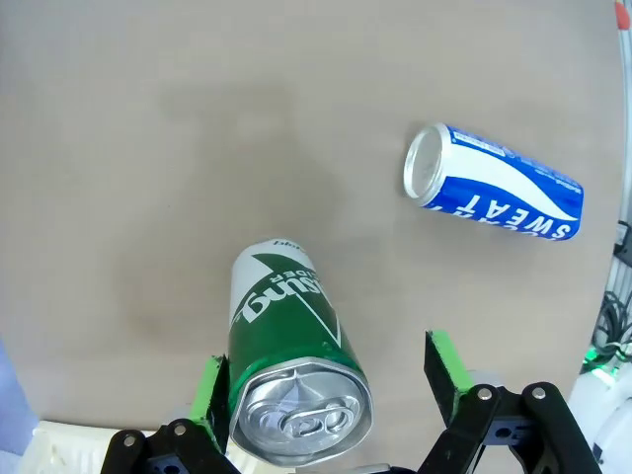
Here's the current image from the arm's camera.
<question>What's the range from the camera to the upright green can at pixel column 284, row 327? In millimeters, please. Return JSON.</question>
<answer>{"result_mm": 128}</answer>
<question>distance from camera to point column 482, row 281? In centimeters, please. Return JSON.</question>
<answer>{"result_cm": 27.3}</answer>
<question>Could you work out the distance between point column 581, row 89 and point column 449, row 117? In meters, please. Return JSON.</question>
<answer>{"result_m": 0.154}</answer>
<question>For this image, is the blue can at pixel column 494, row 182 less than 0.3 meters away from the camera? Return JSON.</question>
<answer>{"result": true}</answer>
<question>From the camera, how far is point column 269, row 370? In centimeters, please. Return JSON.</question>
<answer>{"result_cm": 11.0}</answer>
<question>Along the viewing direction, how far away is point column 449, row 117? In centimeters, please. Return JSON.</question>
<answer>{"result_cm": 22.9}</answer>
